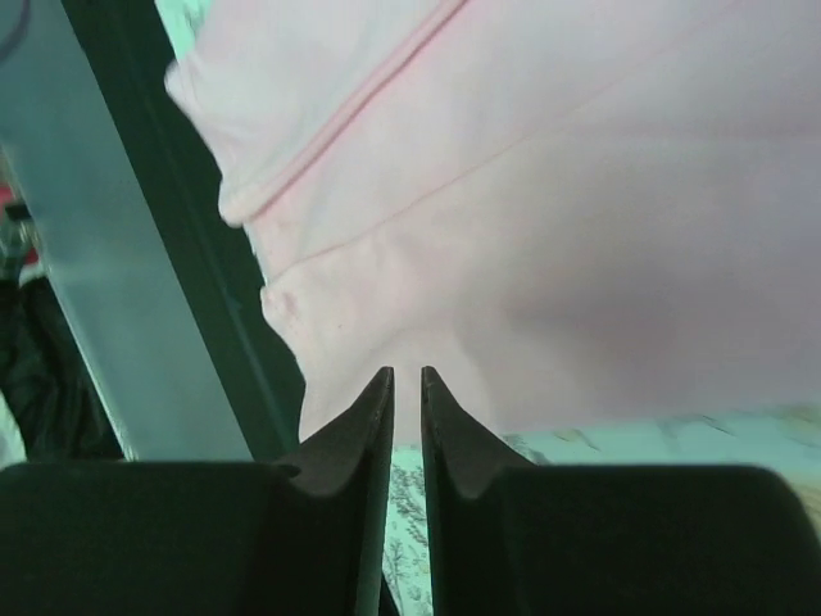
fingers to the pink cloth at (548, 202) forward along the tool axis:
0.060 m
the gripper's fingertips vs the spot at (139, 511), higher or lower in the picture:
higher
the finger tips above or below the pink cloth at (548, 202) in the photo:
below
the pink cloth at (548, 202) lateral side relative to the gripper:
right
